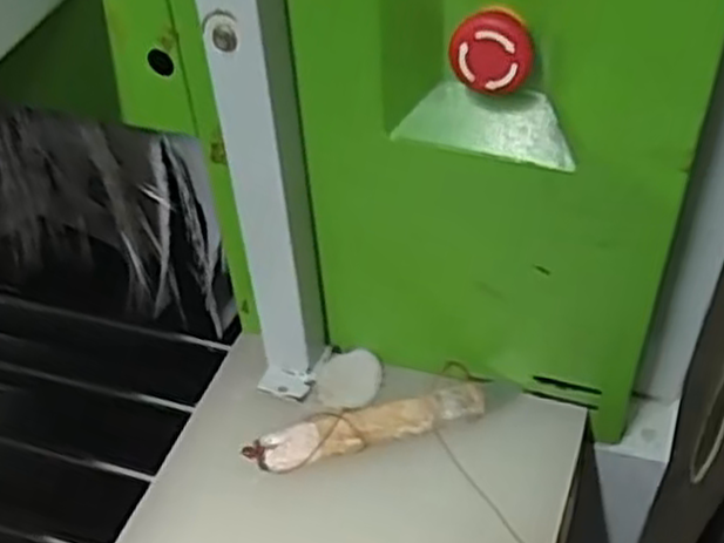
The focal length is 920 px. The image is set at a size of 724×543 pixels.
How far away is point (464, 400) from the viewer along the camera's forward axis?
0.560 metres

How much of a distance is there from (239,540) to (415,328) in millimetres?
167

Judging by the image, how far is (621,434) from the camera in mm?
578

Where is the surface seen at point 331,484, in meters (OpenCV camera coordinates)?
(-0.017, 0.125, 0.523)

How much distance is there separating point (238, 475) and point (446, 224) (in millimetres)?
192

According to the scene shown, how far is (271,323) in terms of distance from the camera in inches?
22.67

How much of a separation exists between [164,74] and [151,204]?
0.387 feet

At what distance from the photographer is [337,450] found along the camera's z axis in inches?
21.08

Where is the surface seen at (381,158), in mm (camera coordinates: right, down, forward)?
(11, -55, 490)

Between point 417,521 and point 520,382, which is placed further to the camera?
point 520,382

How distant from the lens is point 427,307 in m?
0.557

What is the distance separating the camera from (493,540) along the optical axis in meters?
0.498

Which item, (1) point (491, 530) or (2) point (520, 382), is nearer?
(1) point (491, 530)

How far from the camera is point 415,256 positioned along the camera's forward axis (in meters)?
0.533

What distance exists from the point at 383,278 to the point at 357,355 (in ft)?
0.234

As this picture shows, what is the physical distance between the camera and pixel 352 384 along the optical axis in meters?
0.588

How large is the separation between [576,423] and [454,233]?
0.153 m

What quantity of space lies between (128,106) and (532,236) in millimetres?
234

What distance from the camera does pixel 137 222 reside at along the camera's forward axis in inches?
24.28

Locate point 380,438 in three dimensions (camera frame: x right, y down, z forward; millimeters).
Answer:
(11, 100, 543)
